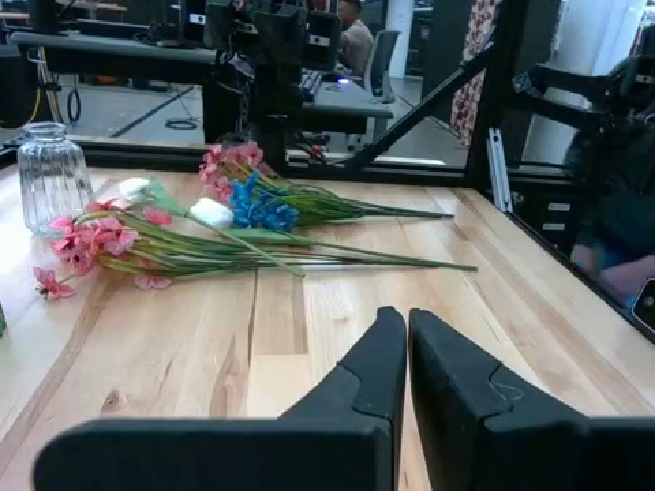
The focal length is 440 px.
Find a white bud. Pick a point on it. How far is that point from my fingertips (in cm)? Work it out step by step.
Where the fingertips would meet: at (407, 327), depth ≈ 11.0 cm
White bud: at (206, 210), depth ≈ 49.7 cm
Forward = object depth - fingertip depth = 49.7 - 11.0 = 38.7 cm
Right of the fingertips ≈ -19.0 cm
Down from the fingertips ≈ -6.3 cm
Total distance = sqrt(forward^2 + right^2 + down^2) = sqrt(38.7^2 + (-19.0)^2 + (-6.3)^2) = 43.6 cm
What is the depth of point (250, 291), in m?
0.411
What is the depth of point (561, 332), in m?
0.410
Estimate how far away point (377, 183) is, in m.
0.748
